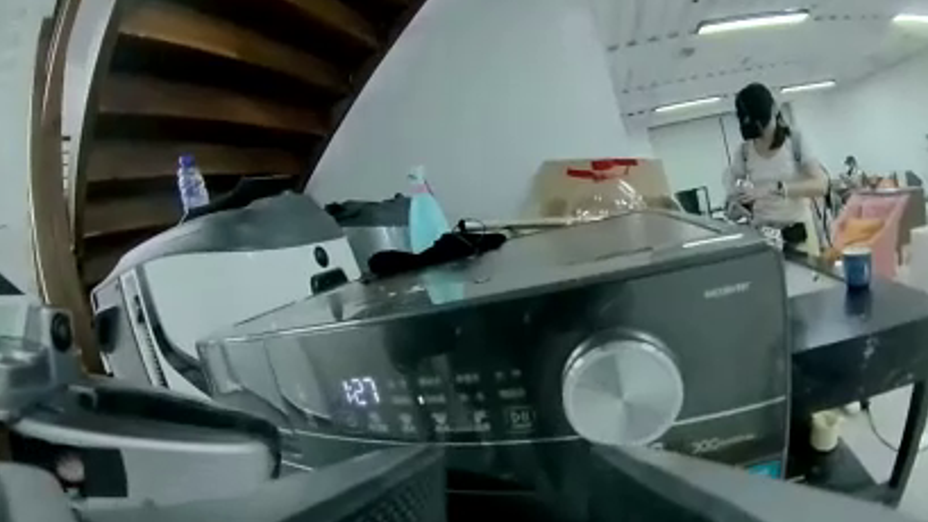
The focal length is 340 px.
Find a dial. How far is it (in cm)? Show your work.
Pixel: (625, 386)
Edges: (561, 389), (684, 389)
Apparent size = 684 - 561 = 123 px
Real size ≈ 6.5 cm
Distance from the camera = focal length · real size / apparent size = 340 · 6.5 / 123 = 18.0 cm
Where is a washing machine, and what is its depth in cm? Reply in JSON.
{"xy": [475, 318], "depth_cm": 20.0}
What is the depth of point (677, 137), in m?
5.57
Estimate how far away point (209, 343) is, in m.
0.29
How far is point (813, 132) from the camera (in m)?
4.85
